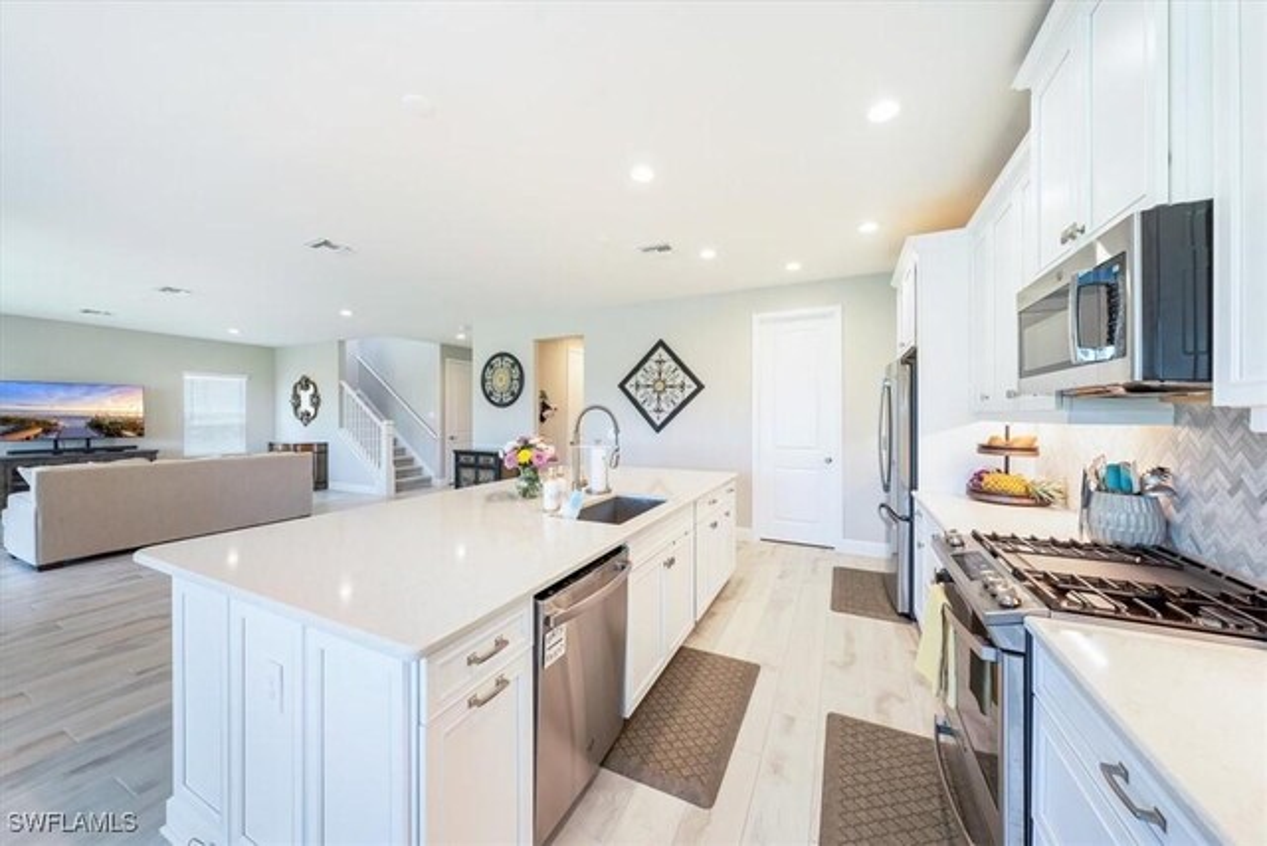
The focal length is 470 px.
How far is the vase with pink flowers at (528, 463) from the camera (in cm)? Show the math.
Edge pixels: (528, 436), (528, 498)
True size ≈ 32.4 cm
Size in pixels = 498 − 436 = 62 px
Depth = focal length × true size / size in pixels = 470 × 32.4 / 62 = 245.6 cm
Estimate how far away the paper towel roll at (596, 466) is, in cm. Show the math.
Edge pixels: (597, 444), (597, 495)
True size ≈ 28.2 cm
Size in pixels = 495 − 444 = 51 px
Depth = focal length × true size / size in pixels = 470 × 28.2 / 51 = 259.9 cm
